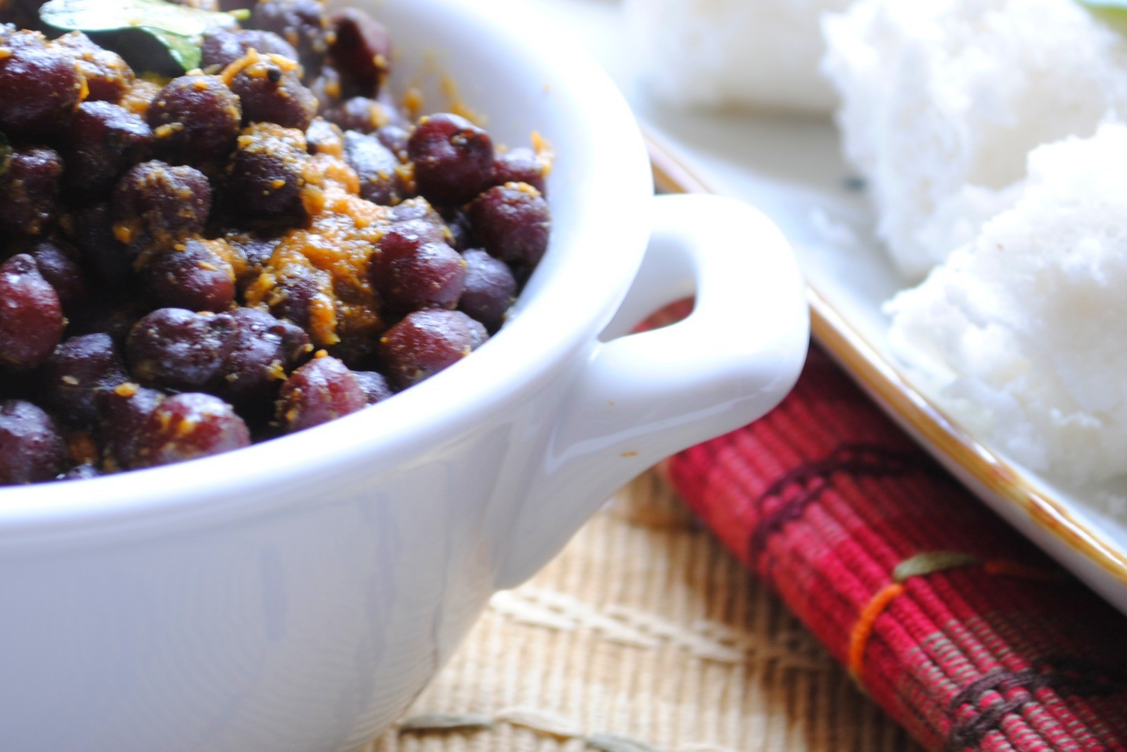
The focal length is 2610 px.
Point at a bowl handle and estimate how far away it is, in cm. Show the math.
Pixel: (669, 367)
Edge pixels: (502, 584), (777, 227)
Size in pixels = √((777 − 502)² + (584 − 227)²) = 451 px
True size ≈ 4.7 cm
Depth = focal length × true size / size in pixels = 2610 × 4.7 / 451 = 27.2 cm
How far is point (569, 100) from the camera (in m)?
0.294
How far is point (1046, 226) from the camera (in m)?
0.324
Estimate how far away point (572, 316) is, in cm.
25.7
